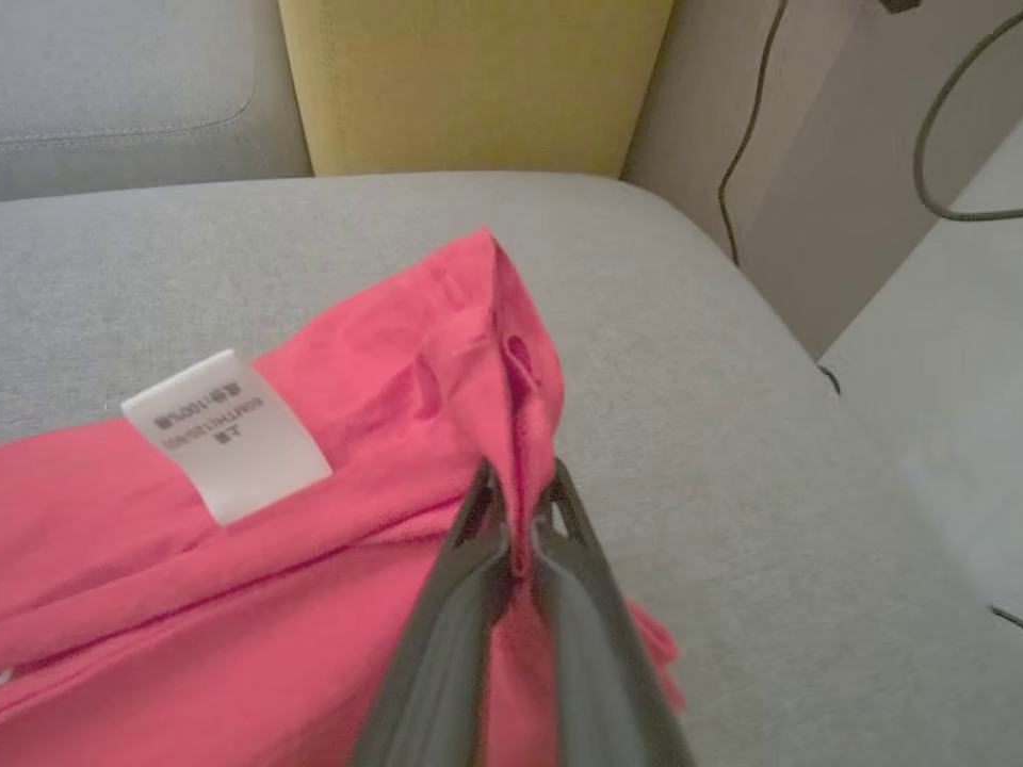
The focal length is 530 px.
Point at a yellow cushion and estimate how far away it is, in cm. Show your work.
Location: (460, 83)
Opposite edges: (295, 87), (645, 87)
Apparent size = 645 - 295 = 350 px
Actual size ≈ 29.7 cm
Depth = focal length * actual size / apparent size = 530 * 29.7 / 350 = 45.0 cm
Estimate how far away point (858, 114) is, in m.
0.353
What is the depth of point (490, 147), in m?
0.468
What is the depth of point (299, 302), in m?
0.261
